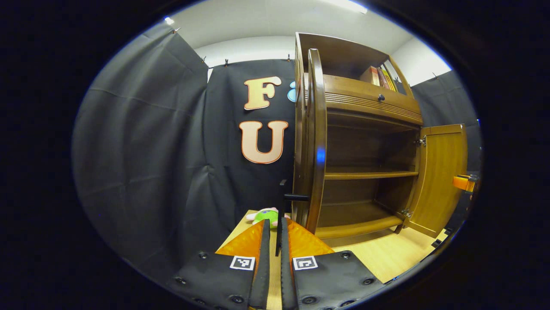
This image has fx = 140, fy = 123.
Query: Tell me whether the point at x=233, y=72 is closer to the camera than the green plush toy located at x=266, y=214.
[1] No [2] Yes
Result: [1]
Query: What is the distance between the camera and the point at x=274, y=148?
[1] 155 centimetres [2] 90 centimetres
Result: [2]
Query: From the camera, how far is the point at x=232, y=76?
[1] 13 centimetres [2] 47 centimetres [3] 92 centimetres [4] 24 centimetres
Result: [3]
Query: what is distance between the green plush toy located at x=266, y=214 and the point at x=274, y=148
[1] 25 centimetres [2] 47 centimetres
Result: [2]
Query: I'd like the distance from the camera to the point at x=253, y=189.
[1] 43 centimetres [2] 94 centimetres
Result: [2]
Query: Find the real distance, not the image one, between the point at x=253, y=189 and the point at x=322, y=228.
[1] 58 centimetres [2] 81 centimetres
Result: [1]
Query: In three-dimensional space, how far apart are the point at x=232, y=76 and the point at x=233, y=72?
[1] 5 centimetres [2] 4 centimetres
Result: [1]
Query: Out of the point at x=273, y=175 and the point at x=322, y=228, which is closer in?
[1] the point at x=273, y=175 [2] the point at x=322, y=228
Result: [2]
